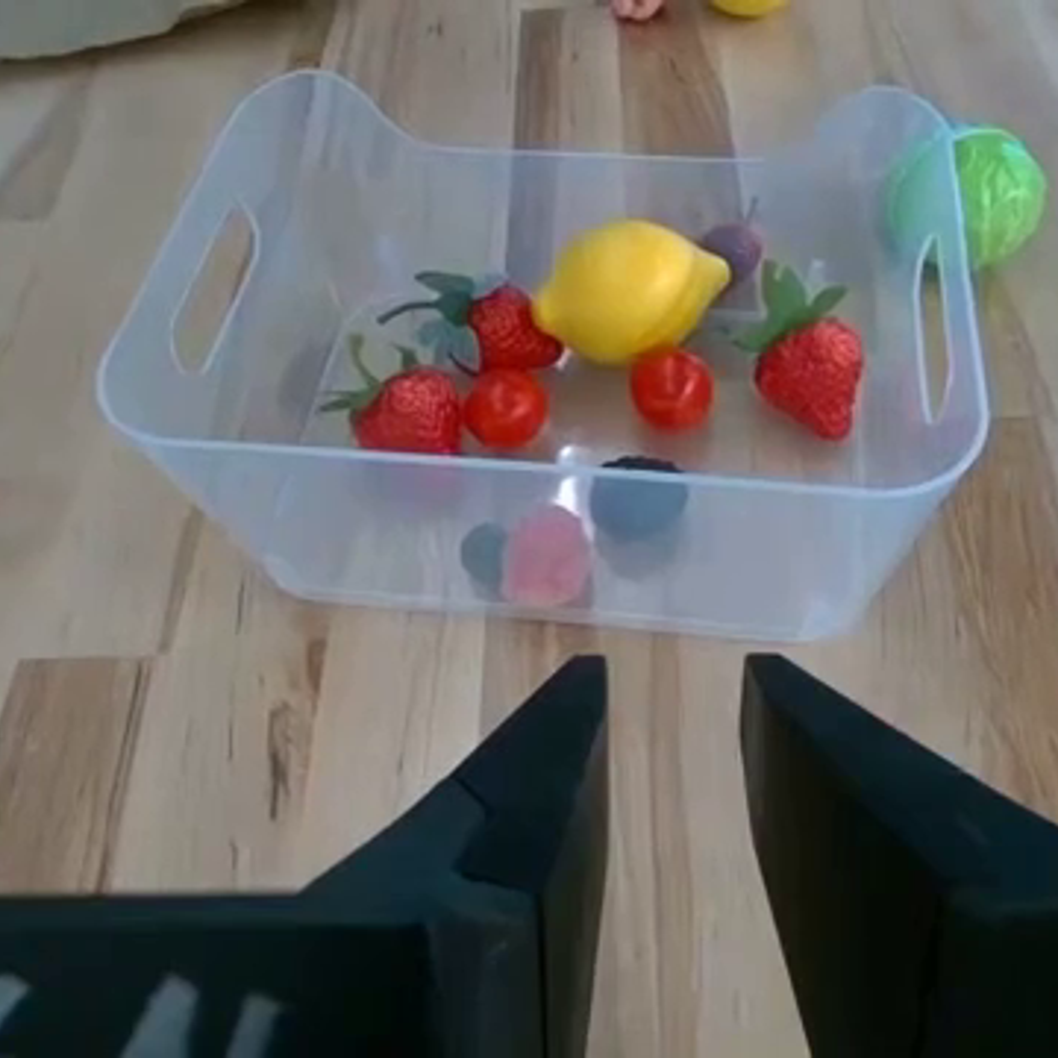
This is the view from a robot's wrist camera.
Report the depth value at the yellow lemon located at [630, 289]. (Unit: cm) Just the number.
27.6
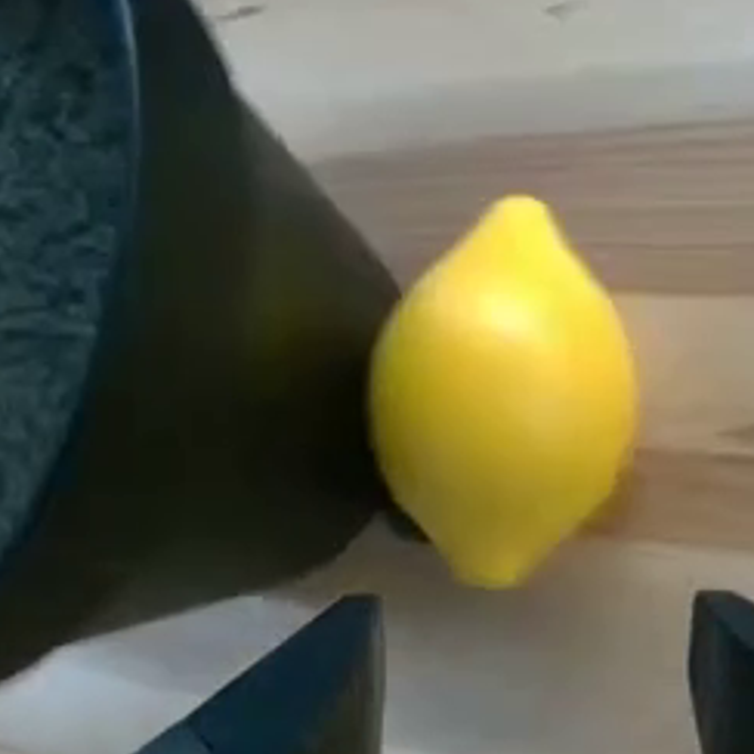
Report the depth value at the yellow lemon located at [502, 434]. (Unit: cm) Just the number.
15.1
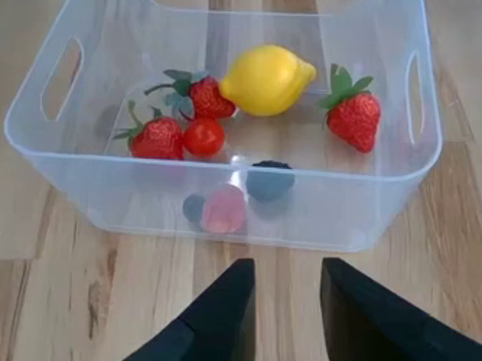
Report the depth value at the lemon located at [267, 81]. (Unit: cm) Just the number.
27.6
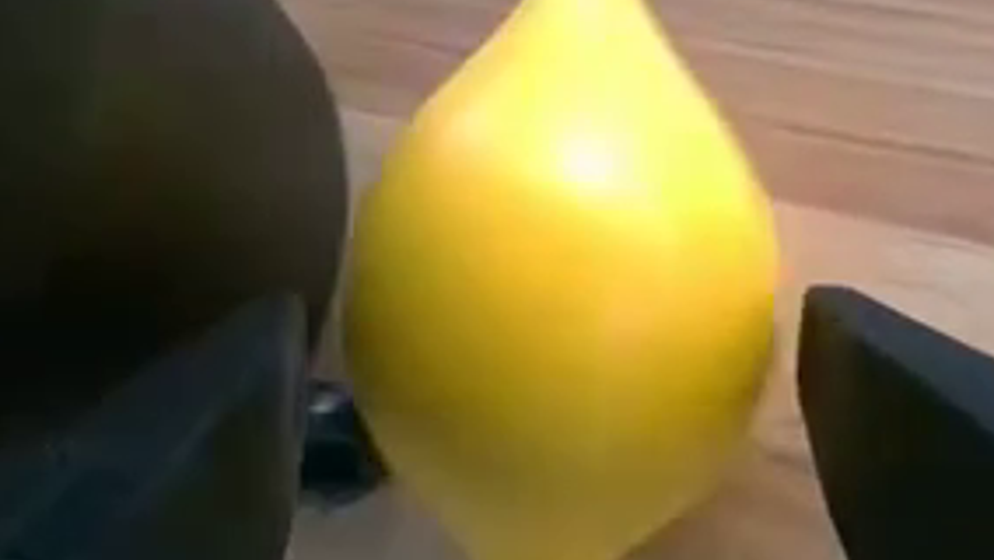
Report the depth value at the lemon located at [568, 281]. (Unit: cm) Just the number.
9.7
